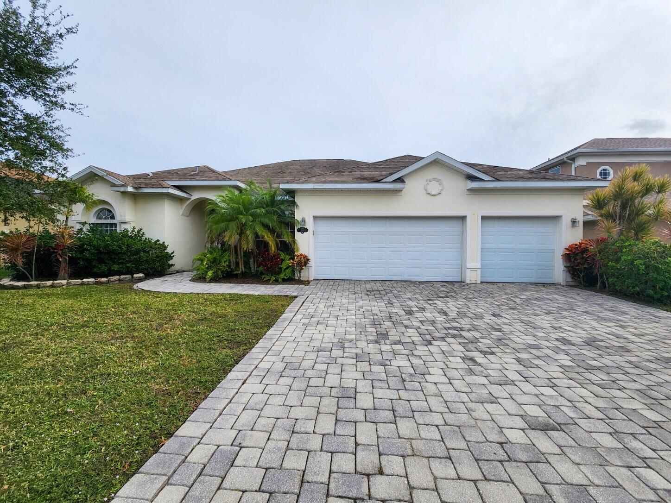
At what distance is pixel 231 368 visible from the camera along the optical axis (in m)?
3.32

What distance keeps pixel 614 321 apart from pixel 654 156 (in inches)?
712

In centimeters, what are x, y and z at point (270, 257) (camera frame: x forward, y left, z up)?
(955, 227, -22)

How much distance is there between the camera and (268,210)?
9.44m

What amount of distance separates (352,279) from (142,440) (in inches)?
322

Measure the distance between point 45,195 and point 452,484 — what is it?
12172 millimetres

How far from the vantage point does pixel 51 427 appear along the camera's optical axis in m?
2.22

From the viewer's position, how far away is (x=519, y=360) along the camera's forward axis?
355 centimetres

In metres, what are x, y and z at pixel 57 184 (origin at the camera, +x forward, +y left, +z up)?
(8.48, 8.60, 2.07)

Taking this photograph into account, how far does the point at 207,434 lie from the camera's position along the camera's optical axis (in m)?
2.16

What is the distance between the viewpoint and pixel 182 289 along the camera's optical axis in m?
8.13

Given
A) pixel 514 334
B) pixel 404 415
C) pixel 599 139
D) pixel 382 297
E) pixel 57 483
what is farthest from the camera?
pixel 599 139

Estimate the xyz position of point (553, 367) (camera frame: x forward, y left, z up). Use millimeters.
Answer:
(3342, -2665, -1421)

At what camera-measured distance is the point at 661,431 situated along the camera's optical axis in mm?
2230

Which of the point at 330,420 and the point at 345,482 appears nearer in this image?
the point at 345,482

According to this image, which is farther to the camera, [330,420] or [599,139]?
[599,139]

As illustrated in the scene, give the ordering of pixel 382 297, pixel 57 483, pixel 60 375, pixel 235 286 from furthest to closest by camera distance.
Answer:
1. pixel 235 286
2. pixel 382 297
3. pixel 60 375
4. pixel 57 483

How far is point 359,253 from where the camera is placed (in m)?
10.0

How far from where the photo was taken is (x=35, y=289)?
26.8ft

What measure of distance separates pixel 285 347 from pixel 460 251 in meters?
7.89

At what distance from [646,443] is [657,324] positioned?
181 inches

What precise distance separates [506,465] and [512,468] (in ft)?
0.12
